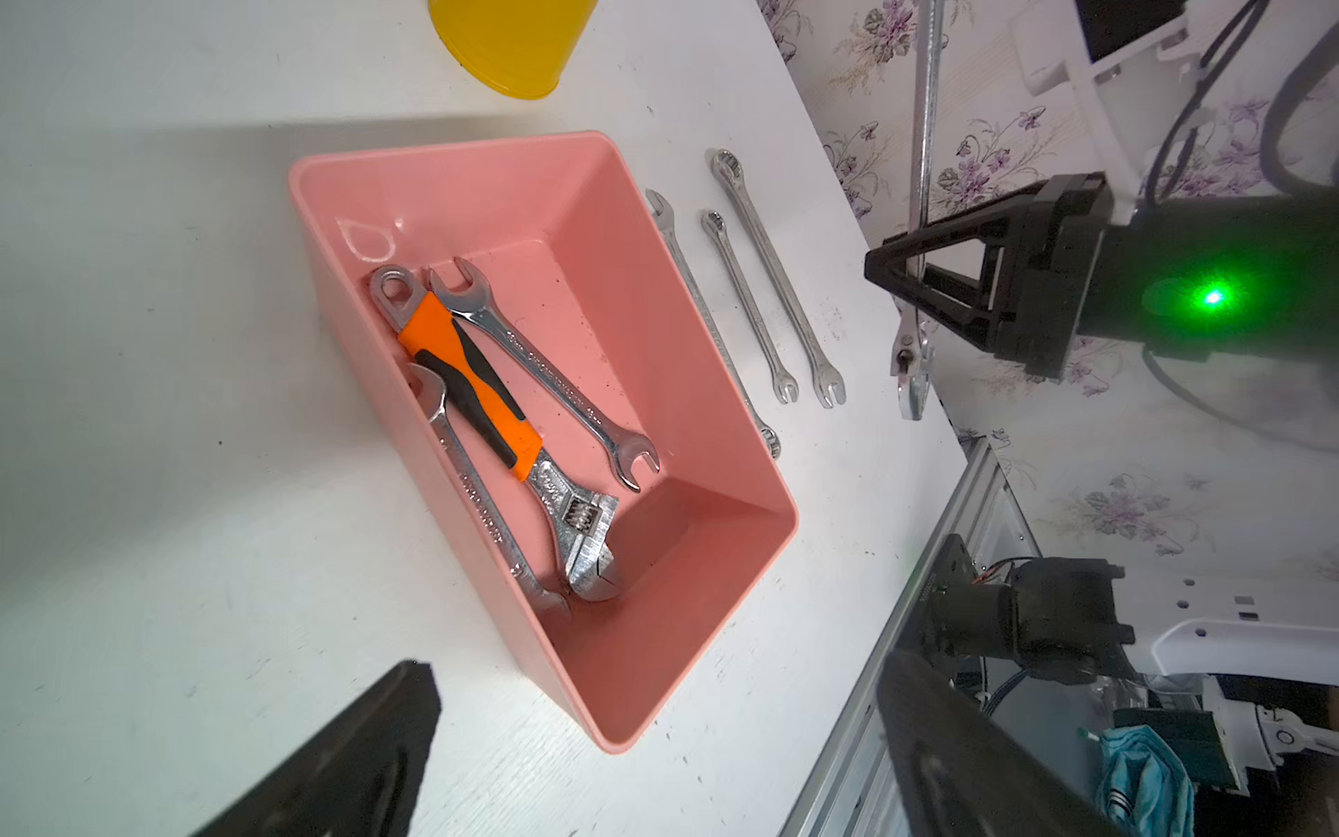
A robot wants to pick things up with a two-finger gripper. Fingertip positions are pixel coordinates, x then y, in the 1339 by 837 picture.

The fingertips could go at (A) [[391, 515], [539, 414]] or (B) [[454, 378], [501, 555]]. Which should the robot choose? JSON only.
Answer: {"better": "A", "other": "too_narrow"}

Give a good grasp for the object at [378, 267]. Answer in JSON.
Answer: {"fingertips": [[389, 515], [547, 425]]}

